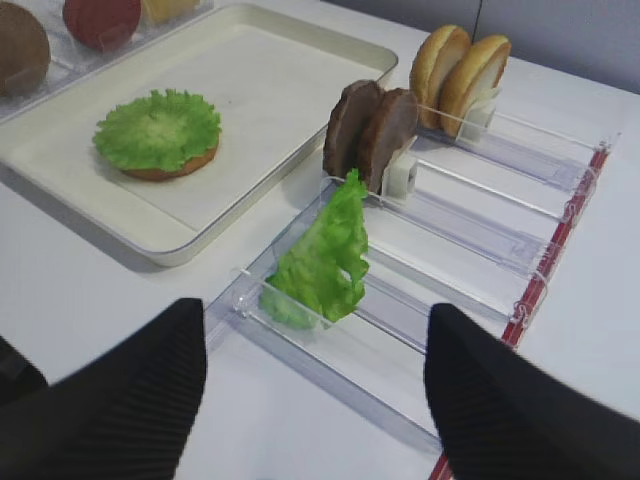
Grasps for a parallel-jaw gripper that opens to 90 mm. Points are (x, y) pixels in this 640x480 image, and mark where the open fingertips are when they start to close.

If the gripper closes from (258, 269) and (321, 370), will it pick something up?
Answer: Yes

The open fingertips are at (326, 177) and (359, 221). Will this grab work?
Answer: No

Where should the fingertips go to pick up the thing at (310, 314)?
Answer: [[312, 197], [391, 287]]

